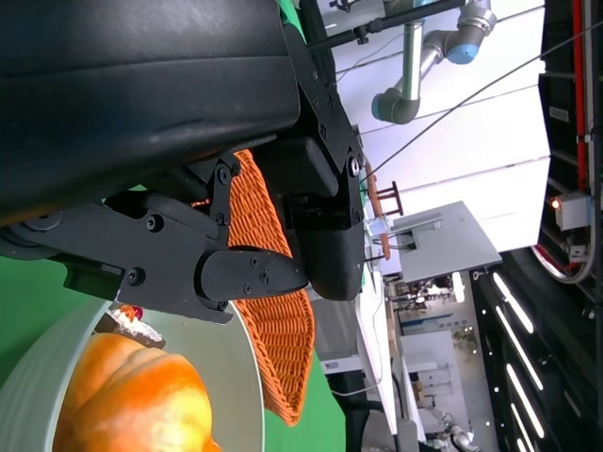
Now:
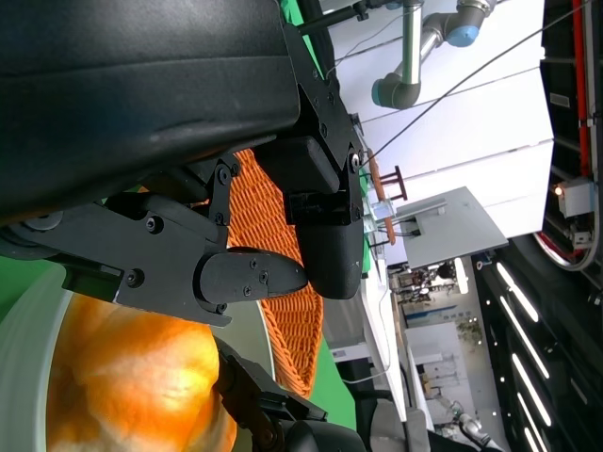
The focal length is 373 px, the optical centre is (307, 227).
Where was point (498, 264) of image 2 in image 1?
[495, 274]
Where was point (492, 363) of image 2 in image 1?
[486, 373]
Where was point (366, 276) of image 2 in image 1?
[360, 290]
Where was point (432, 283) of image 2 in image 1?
[429, 292]
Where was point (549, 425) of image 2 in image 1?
[542, 437]
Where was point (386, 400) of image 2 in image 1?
[378, 411]
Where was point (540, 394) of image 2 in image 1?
[533, 405]
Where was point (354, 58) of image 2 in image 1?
[356, 72]
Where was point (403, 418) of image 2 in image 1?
[394, 431]
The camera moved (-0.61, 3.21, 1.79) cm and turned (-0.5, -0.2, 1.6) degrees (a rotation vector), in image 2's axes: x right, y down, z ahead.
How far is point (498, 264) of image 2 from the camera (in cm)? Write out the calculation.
Match in image 1: (495, 274)
Lens distortion: small
Corrected for the turn = (495, 274) rotated by (0.5, 0.2, -1.6) degrees = (498, 265)
Shift in y = 265 - 264 = 1 px, too small to triangulate
Depth by eye ≈ 527.5 cm
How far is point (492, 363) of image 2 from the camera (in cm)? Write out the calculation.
Match in image 1: (486, 373)
Lens distortion: small
Corrected for the turn = (486, 373) rotated by (0.5, 0.2, -1.6) degrees = (491, 364)
Shift in x = 491 - 492 = -1 px, too small to triangulate
Depth by eye ≈ 531.9 cm
